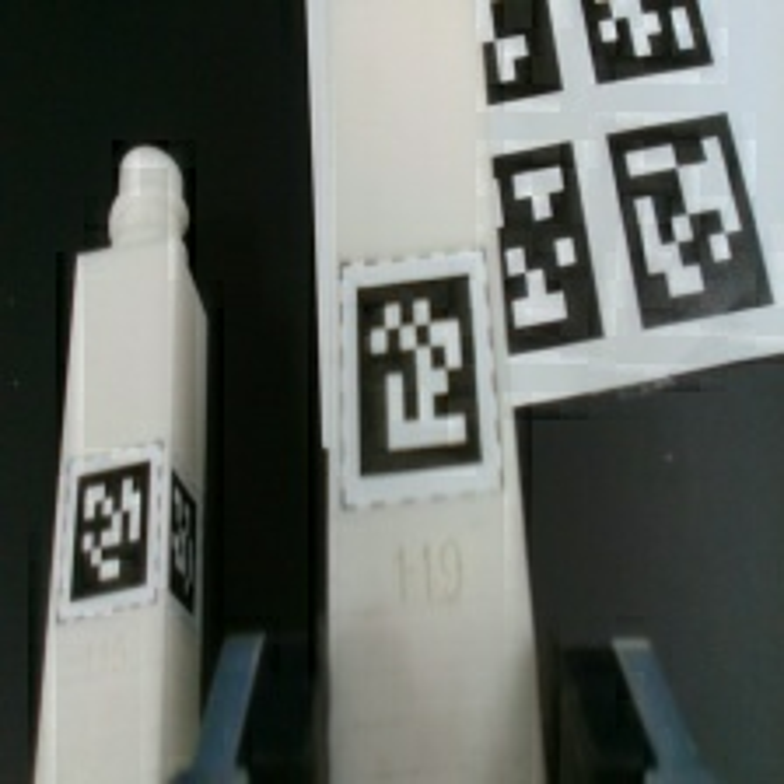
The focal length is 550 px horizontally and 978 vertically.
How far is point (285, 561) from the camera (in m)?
0.175
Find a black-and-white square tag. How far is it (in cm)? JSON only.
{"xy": [694, 250], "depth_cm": 20.0}
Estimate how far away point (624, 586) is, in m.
0.172
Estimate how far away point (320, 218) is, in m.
0.206
